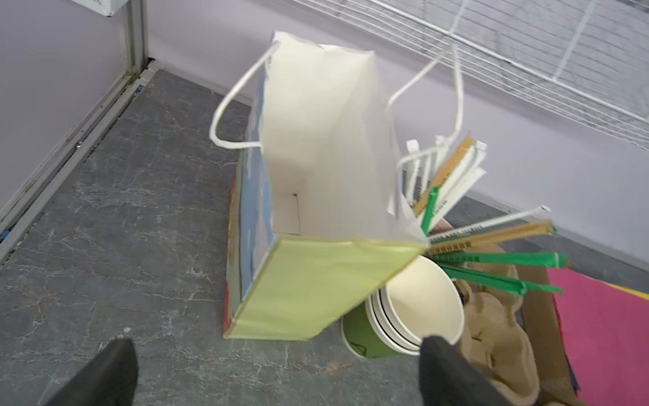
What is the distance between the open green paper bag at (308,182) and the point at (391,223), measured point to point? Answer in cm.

24.5

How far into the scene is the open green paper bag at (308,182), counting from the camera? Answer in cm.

51.4

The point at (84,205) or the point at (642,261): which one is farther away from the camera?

point at (642,261)

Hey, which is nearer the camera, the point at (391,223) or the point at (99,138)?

point at (391,223)

